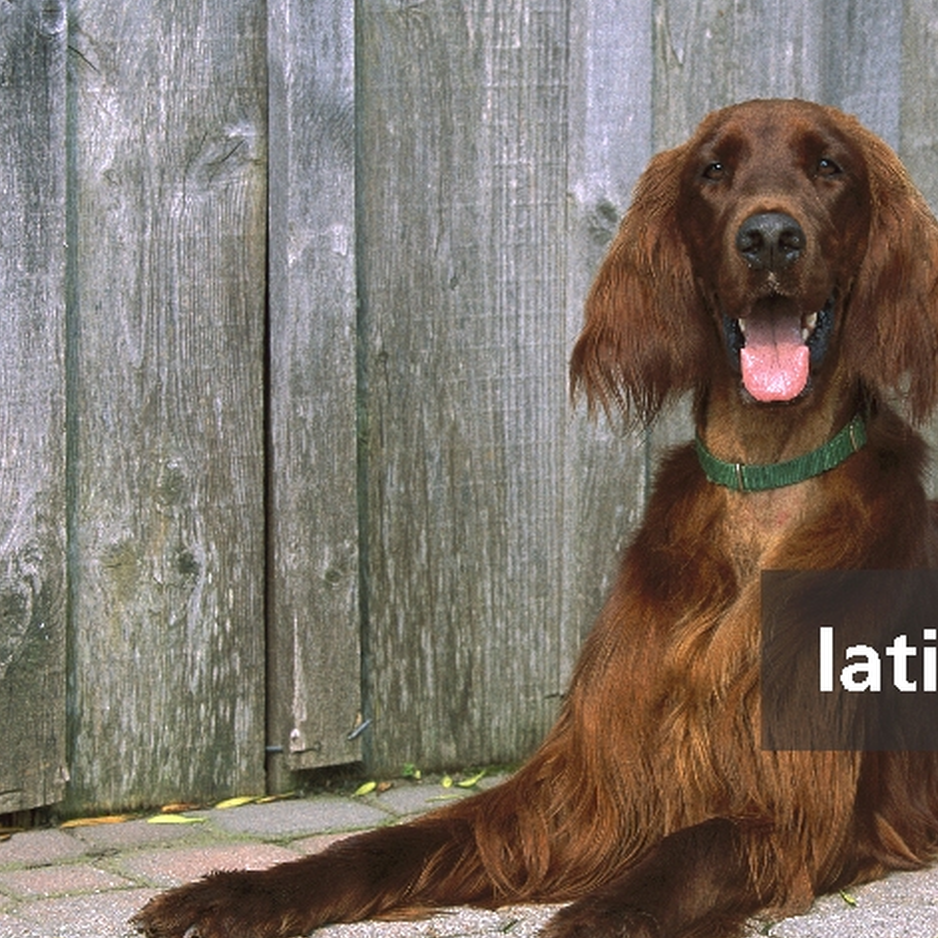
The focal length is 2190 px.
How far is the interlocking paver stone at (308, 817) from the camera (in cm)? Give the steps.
Edges: (219, 827), (377, 809)
True span ≈ 29.3 cm
Span in pixels = √((377 − 219)² + (827 − 809)²) = 159 px
Depth = focal length × true span ÷ span in pixels = 2190 × 29.3 ÷ 159 = 403.6 cm
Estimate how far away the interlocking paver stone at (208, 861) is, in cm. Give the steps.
Edges: (122, 867), (299, 855)
True span ≈ 30.1 cm
Span in pixels = √((299 − 122)² + (867 − 855)²) = 177 px
Depth = focal length × true span ÷ span in pixels = 2190 × 30.1 ÷ 177 = 372.4 cm
